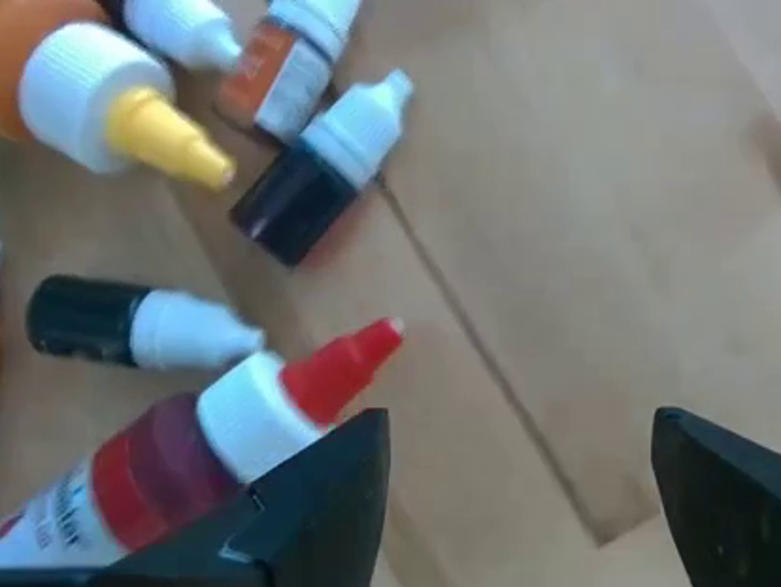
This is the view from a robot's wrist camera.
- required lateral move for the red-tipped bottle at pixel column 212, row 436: Left
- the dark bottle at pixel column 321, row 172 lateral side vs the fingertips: Left
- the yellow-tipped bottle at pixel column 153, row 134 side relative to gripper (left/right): Left
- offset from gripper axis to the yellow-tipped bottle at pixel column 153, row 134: Left: 3 inches; up: 2 inches
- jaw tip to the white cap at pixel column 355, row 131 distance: 3 inches
